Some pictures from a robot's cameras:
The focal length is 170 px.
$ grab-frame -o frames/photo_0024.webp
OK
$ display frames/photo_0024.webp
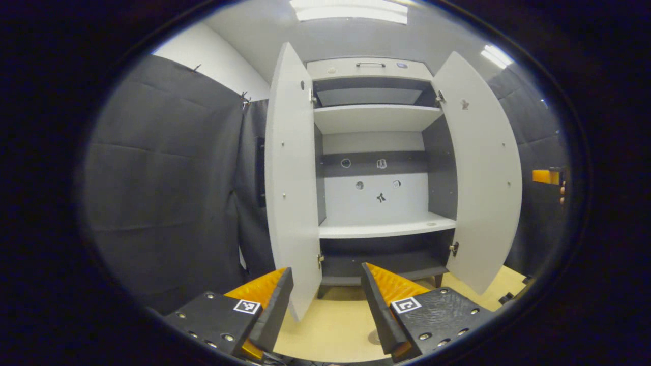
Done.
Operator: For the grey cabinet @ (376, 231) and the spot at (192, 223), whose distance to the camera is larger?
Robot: The spot at (192, 223), it's more distant.
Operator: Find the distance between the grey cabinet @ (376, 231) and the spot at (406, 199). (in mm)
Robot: Around 334 mm, point to point.
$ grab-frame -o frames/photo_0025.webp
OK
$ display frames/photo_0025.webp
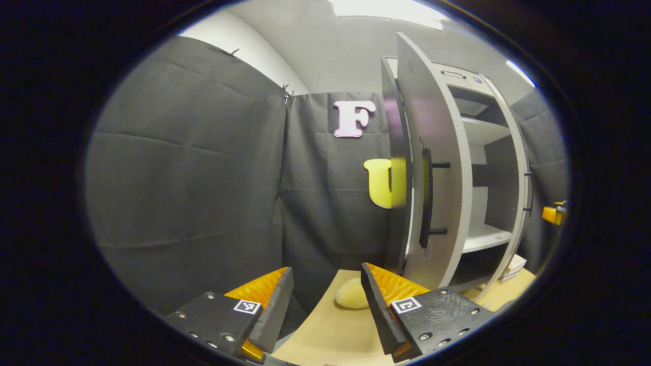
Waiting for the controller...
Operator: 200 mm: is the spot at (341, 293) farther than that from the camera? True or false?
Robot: true
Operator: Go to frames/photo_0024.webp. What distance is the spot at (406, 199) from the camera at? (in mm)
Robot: Roughly 717 mm.
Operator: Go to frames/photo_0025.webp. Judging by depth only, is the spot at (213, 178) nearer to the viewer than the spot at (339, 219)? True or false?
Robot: true
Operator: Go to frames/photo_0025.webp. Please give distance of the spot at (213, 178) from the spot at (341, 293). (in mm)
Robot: Close to 753 mm.
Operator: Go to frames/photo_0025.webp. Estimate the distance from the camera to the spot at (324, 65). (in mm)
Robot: It's 1899 mm away.
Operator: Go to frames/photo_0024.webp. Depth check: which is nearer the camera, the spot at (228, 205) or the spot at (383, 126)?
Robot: That would be the spot at (383, 126).
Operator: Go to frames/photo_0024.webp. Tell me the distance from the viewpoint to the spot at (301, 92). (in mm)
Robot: It's 372 mm away.
